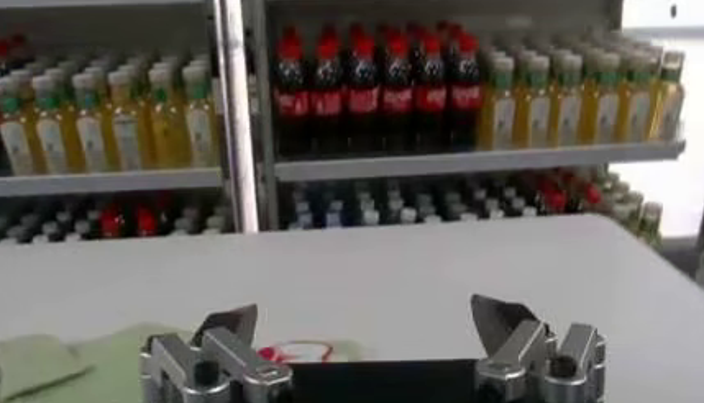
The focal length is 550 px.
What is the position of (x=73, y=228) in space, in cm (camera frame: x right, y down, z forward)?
(-62.6, 6.0, 121.9)

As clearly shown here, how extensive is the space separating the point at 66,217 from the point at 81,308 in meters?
0.845

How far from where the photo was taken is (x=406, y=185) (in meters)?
1.344

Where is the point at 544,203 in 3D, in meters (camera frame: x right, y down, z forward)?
(0.432, 0.005, 1.220)

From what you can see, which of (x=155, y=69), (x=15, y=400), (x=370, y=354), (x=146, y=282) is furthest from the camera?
(x=155, y=69)

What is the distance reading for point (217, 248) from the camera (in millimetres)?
616

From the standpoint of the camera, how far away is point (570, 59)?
1.090 meters

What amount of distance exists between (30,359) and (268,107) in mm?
731

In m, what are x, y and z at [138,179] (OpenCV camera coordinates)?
(-0.423, -0.044, 1.079)

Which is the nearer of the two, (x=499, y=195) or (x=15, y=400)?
(x=15, y=400)

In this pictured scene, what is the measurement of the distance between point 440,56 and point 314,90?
0.265 metres

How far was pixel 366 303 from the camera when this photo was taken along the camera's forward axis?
51.2cm

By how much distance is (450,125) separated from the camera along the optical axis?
1131 millimetres

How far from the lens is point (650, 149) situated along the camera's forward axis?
115.0cm

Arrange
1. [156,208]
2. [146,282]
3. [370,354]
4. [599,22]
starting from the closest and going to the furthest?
[370,354] → [146,282] → [156,208] → [599,22]

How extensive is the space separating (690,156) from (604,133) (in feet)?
2.726

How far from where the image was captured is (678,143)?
115.8cm

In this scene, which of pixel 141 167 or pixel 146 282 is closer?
pixel 146 282

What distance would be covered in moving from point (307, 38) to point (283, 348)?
1009 mm

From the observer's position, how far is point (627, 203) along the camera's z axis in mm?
1248

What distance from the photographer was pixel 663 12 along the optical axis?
1.465 m

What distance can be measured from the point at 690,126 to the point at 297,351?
5.699 feet

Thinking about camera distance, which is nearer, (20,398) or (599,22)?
(20,398)
